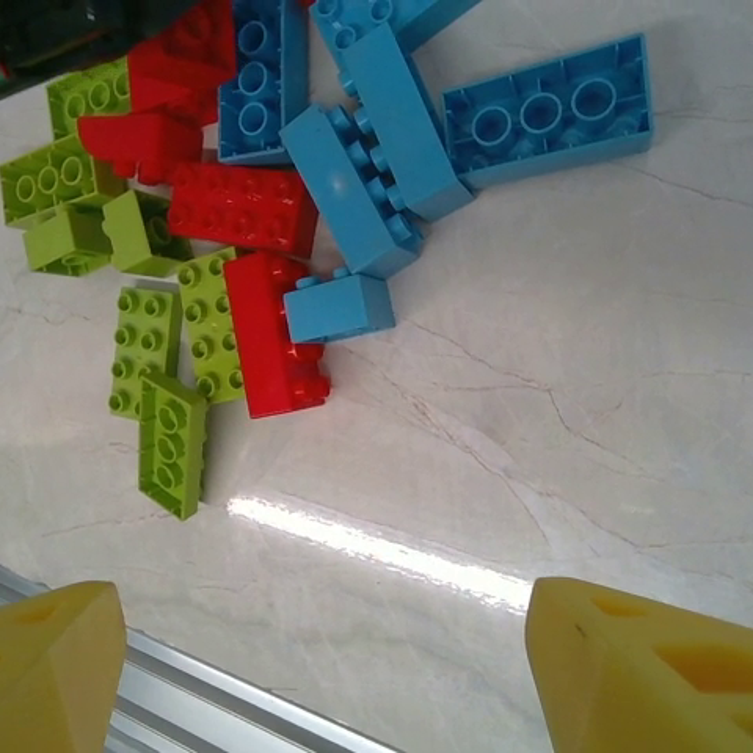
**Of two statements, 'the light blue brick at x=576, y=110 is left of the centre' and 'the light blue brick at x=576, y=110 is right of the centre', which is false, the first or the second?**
the first

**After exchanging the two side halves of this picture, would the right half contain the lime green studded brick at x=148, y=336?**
yes

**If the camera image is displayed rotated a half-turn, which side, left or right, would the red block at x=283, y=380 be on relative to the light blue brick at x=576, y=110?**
right

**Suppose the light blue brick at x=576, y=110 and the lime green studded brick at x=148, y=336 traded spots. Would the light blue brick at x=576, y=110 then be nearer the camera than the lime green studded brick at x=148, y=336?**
no

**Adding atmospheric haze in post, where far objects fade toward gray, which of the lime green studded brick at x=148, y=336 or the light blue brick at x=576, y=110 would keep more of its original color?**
the light blue brick

